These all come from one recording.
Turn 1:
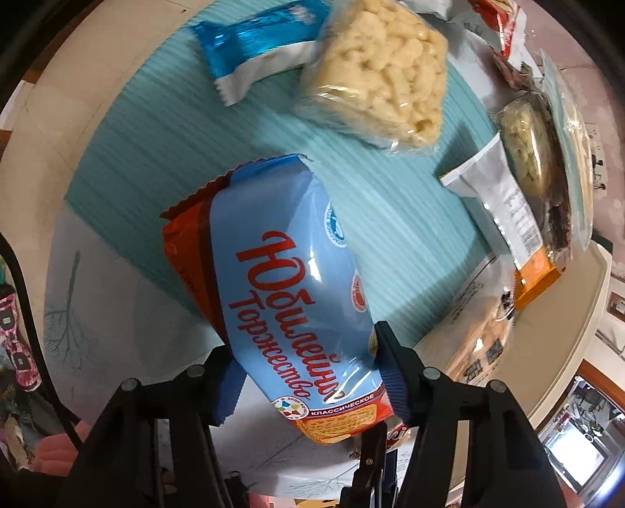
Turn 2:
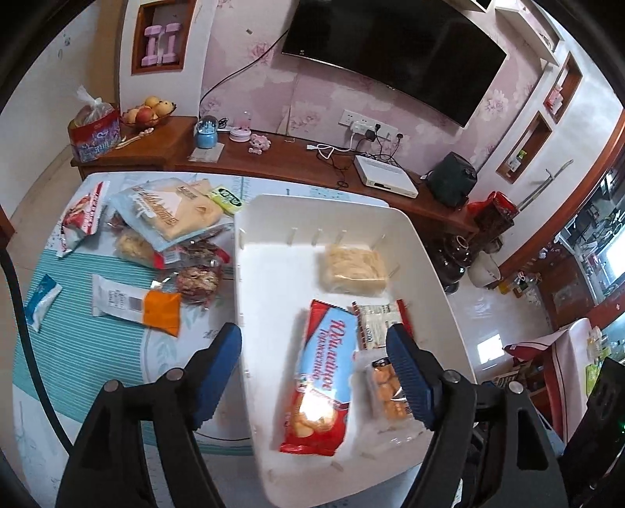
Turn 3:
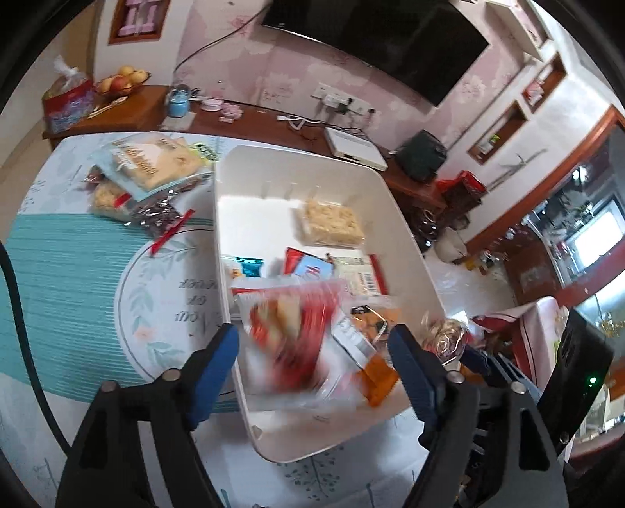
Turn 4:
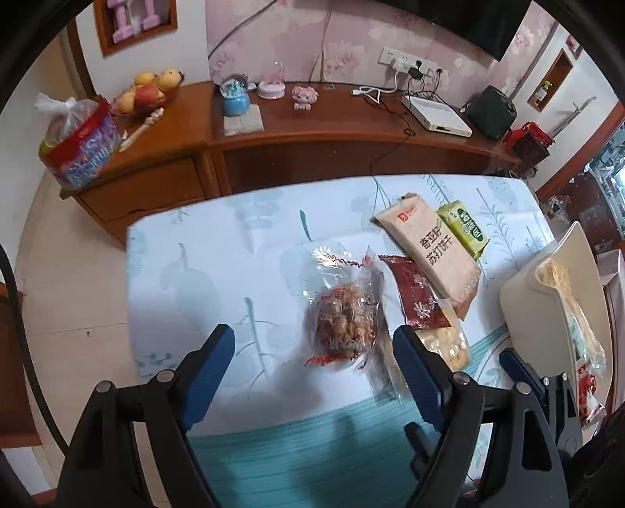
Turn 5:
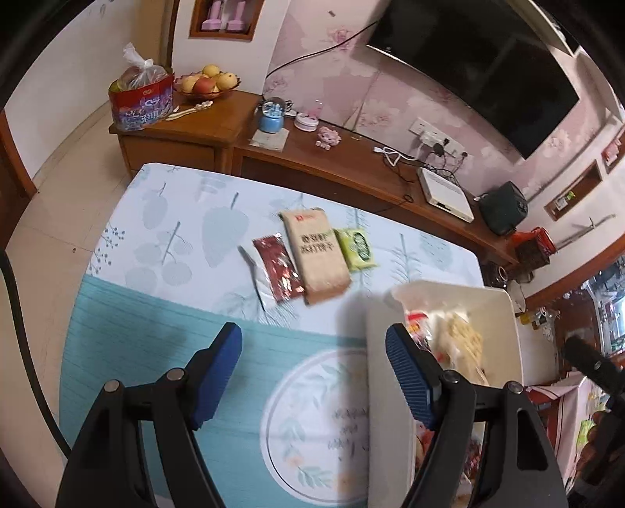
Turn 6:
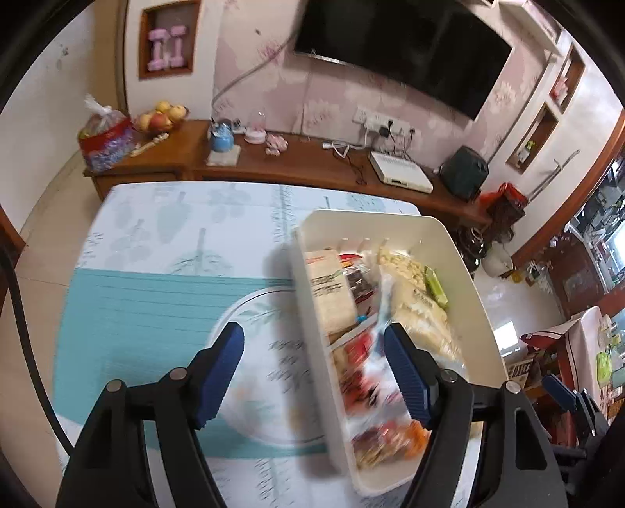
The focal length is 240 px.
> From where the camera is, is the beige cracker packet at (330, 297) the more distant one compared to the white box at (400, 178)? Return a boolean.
False
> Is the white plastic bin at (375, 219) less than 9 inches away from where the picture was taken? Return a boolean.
False
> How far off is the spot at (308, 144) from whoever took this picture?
44 inches.
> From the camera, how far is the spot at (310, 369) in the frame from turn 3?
8 inches.
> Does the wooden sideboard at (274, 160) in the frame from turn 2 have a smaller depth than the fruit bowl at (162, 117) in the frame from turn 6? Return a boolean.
False
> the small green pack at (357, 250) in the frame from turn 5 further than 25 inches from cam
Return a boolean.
False
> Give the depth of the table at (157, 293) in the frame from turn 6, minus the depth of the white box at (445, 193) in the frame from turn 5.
-29 inches.
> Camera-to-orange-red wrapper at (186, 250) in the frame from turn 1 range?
3 inches.
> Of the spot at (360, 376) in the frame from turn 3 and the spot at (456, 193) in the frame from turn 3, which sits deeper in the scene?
The spot at (456, 193) in the frame from turn 3.
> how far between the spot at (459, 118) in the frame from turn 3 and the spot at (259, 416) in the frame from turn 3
73 inches.
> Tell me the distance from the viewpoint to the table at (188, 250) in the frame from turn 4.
8 inches.
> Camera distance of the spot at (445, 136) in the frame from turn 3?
52 inches.
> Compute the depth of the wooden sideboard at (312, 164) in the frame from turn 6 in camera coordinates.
40 inches.
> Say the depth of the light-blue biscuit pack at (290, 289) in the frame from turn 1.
3 inches.
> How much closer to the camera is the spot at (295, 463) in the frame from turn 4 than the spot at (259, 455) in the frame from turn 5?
2 inches.
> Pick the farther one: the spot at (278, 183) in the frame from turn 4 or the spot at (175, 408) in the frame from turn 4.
The spot at (278, 183) in the frame from turn 4.
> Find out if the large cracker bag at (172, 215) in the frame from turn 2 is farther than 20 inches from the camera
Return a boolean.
False
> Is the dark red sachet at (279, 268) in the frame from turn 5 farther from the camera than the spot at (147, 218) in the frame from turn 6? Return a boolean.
False
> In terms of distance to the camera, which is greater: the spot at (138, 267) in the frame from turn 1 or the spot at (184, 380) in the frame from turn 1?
The spot at (138, 267) in the frame from turn 1.
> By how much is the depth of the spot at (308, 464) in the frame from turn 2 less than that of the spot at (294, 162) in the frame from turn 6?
32 inches.
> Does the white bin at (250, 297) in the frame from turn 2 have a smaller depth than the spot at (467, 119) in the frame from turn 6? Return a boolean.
True
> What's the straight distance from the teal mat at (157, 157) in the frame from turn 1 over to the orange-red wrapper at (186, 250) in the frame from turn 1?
2 inches.
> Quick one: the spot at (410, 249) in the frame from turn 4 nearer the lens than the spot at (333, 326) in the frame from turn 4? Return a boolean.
False
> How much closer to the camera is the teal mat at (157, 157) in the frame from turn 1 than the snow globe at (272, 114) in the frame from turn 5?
28 inches.
